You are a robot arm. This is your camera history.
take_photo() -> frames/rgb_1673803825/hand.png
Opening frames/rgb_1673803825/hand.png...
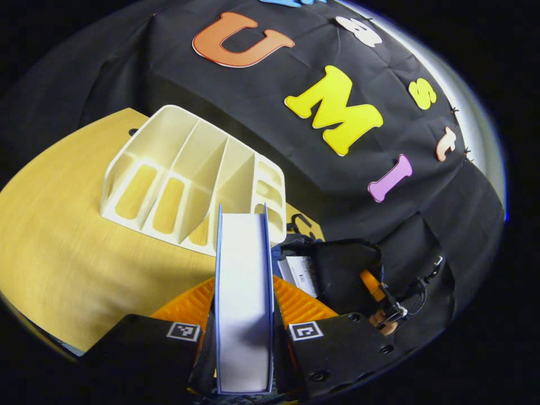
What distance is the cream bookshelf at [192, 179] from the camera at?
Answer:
42.2 centimeters
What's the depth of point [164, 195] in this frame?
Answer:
34.1 centimeters
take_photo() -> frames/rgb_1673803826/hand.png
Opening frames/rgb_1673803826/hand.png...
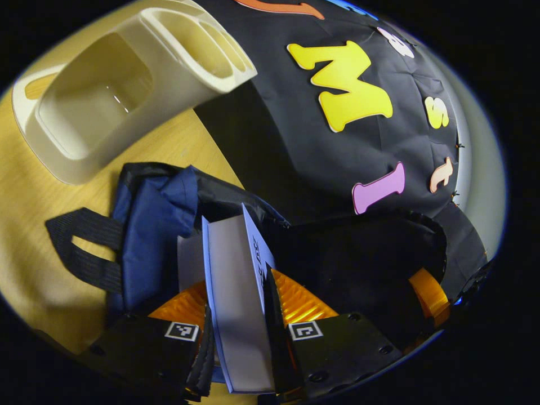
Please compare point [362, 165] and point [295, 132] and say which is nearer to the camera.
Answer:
point [295, 132]
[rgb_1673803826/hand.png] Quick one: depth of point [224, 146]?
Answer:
47.5 centimeters
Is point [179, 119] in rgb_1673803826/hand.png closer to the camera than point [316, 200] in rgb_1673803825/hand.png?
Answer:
yes
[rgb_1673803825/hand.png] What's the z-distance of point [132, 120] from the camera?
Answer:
39.4 centimeters
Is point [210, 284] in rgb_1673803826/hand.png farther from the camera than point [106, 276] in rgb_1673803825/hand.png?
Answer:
no
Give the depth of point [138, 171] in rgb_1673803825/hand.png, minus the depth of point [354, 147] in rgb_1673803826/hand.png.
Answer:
-20.3 centimeters
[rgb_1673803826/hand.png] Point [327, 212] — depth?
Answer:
63.7 centimeters
